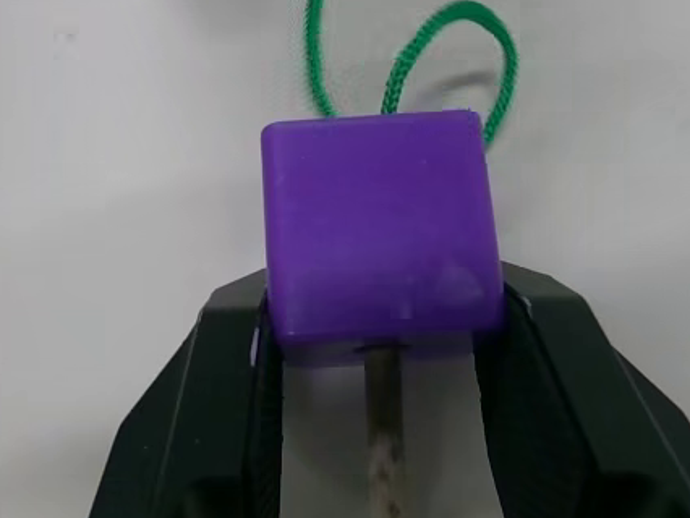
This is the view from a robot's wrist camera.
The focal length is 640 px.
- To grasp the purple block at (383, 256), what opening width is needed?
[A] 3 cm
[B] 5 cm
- A
